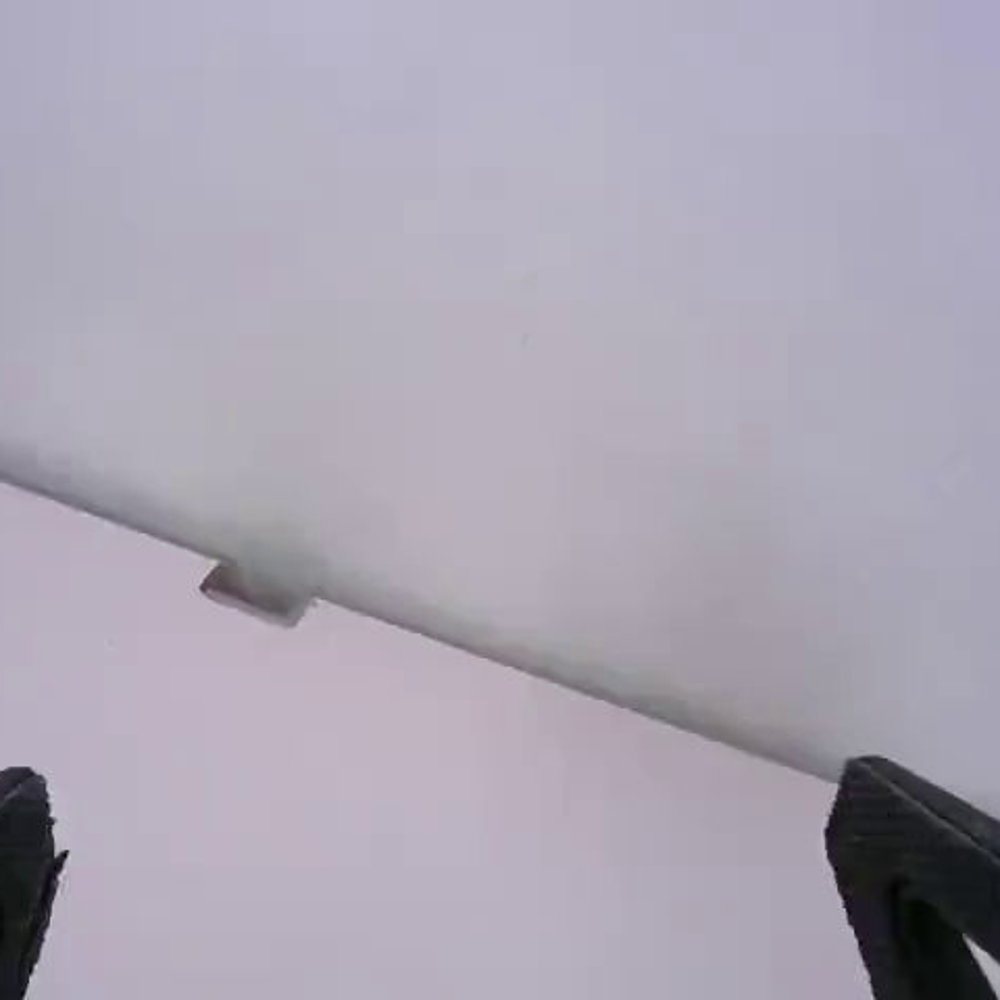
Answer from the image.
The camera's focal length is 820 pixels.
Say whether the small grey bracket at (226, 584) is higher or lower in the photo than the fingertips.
higher
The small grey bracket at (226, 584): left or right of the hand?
left
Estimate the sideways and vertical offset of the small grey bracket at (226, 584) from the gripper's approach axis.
left 13.7 centimetres, down 19.3 centimetres
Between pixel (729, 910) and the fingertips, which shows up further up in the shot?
the fingertips
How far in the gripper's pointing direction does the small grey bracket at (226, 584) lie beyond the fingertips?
around 37.0 centimetres
